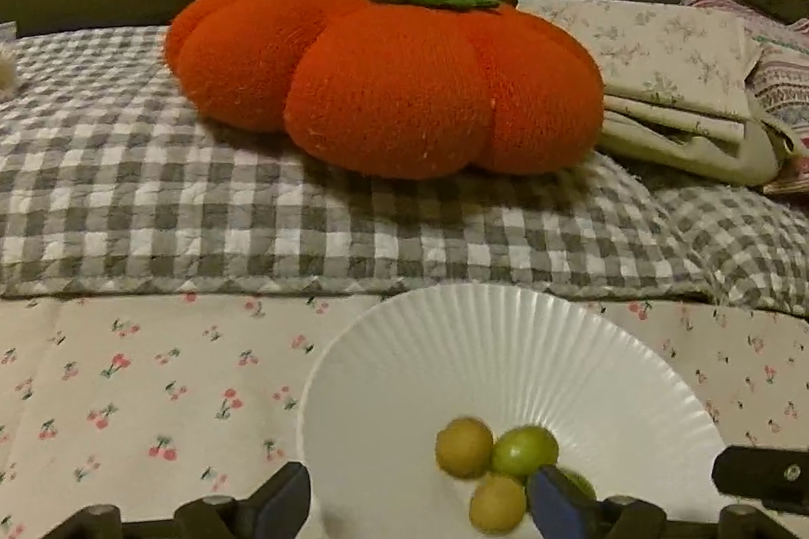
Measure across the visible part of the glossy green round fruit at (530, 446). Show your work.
Real size ≈ 3.4 cm
Endpoints: (492, 470), (552, 434)
Apparent size = √((552 − 492)² + (470 − 434)²) = 70 px
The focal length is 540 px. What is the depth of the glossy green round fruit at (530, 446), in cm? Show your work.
Depth = focal length × real size / apparent size = 540 × 3.4 / 70 = 26.2 cm
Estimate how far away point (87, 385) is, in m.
0.26
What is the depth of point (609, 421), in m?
0.29
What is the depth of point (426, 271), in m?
0.35
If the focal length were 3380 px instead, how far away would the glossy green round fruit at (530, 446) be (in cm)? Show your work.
Depth = focal length × real size / apparent size = 3380 × 3.4 / 70 = 164.2 cm
